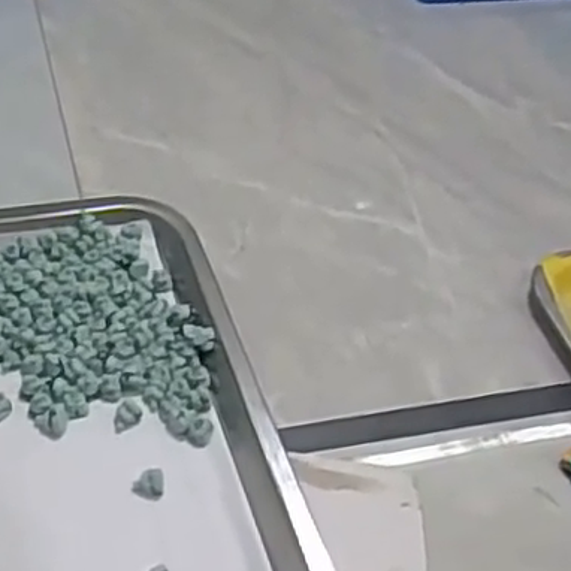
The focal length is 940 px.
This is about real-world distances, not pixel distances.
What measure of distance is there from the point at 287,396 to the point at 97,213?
16.0cm

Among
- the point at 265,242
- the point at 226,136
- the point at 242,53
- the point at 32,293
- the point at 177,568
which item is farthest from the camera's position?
the point at 242,53

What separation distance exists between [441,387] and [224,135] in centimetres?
24.1

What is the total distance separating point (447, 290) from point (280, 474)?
192mm

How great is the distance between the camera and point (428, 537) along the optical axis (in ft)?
1.53

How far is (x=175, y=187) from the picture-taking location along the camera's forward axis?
0.60 m

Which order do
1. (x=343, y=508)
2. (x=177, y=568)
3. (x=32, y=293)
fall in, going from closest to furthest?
1. (x=177, y=568)
2. (x=343, y=508)
3. (x=32, y=293)

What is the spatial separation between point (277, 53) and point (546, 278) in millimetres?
290

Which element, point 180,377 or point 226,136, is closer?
point 180,377

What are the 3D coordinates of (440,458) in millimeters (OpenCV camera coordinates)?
(79, 89, 498)

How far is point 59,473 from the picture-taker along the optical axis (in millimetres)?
447

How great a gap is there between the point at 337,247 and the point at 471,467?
167 millimetres

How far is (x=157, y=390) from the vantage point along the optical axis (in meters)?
0.48

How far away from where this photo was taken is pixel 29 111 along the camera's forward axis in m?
0.65

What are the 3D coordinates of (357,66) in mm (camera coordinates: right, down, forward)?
(57, -173, 742)

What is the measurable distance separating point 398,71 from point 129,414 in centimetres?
39.9

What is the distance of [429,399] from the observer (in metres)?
0.53

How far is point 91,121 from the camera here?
64.7cm

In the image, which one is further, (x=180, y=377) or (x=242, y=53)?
(x=242, y=53)

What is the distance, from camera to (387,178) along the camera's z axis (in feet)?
2.13

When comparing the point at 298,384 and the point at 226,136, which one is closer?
the point at 298,384

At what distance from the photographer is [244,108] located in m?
0.68

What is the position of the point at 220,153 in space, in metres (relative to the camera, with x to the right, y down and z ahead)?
(-0.045, -0.091, 0.642)
